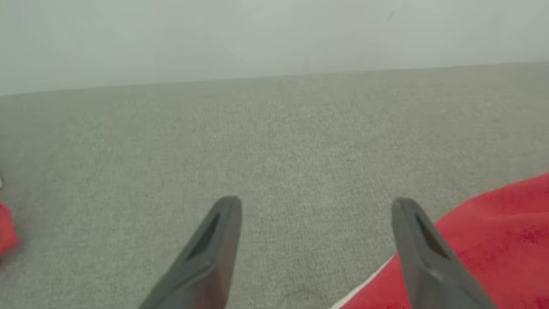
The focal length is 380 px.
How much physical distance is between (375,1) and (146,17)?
30.3 centimetres

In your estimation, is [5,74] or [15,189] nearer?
[15,189]

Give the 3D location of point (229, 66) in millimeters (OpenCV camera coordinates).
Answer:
(-62, -123, 552)

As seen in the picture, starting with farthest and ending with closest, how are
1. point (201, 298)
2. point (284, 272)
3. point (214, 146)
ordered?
point (214, 146), point (284, 272), point (201, 298)

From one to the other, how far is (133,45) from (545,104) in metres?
0.481

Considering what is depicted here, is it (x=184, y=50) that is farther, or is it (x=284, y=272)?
(x=184, y=50)

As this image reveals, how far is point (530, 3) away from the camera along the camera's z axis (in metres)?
0.555

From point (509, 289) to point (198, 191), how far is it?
0.609 feet

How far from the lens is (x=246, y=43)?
1.763ft

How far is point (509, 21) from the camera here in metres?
0.567

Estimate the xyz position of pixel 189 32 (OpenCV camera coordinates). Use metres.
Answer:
(-0.110, -0.158, 0.520)

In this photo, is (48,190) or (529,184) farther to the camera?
(48,190)

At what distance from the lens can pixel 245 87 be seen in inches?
14.46

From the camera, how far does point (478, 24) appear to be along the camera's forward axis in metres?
0.564

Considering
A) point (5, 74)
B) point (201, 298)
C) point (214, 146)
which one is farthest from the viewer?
point (5, 74)

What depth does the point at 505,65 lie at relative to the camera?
412 mm

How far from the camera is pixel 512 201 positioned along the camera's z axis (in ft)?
0.666

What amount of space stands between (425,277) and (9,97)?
1.416ft

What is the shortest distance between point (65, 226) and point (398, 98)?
282 mm

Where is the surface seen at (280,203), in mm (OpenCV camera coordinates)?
(4, 30, 232)

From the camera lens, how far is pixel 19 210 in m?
0.238

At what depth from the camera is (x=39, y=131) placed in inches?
12.18

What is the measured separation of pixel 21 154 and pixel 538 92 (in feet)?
1.480
